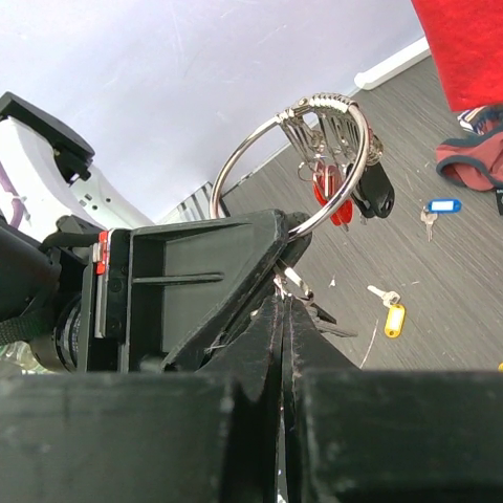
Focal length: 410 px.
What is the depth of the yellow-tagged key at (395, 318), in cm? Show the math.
True span ~ 4.8 cm
Endpoints: (391, 337), (399, 304)
Apparent span = sqrt((399 - 391)**2 + (337 - 304)**2) = 34 px
Depth = focal length * true span / apparent span = 410 * 4.8 / 34 = 57.9 cm
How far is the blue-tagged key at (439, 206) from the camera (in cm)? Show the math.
True span ~ 4.8 cm
Endpoints: (427, 206), (460, 206)
Apparent span = 460 - 427 = 33 px
Depth = focal length * true span / apparent span = 410 * 4.8 / 33 = 59.6 cm
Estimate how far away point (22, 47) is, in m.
0.604
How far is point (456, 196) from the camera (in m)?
0.617
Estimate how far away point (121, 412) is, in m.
0.033
